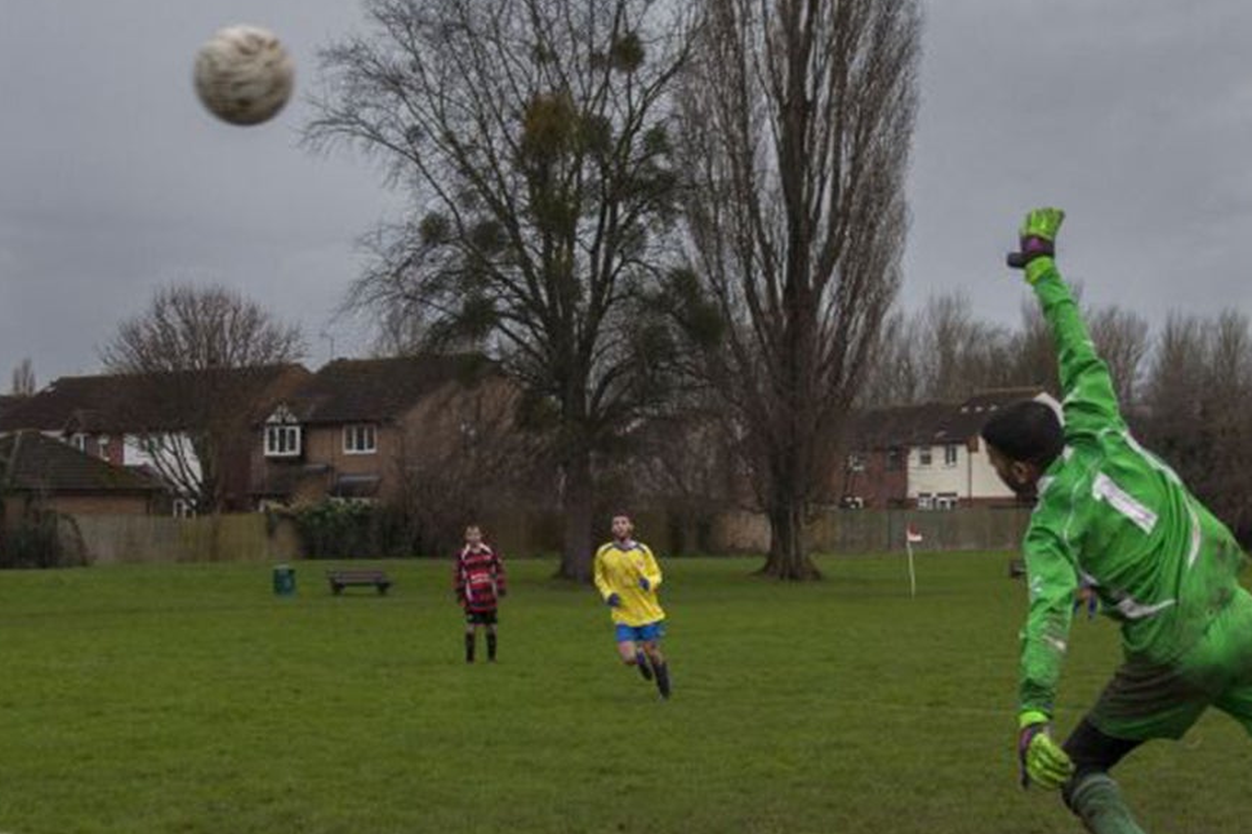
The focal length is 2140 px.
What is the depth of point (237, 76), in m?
4.434
